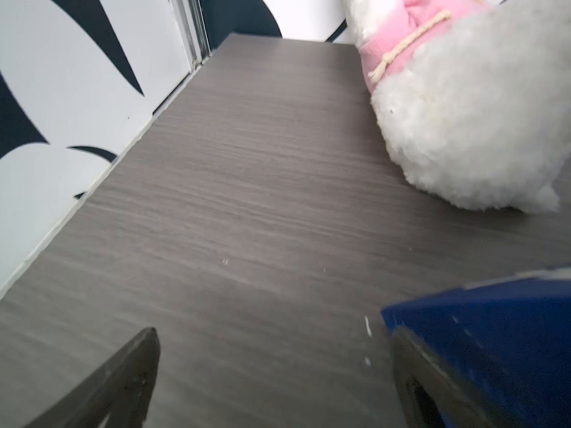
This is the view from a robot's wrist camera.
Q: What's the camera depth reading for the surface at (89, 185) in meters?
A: around 0.273 metres
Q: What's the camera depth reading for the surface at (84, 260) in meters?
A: around 0.171 metres
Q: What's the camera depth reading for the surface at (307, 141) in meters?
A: around 0.240 metres
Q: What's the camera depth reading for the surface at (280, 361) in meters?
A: around 0.140 metres
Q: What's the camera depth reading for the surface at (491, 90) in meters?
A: around 0.128 metres
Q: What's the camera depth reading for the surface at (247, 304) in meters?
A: around 0.155 metres
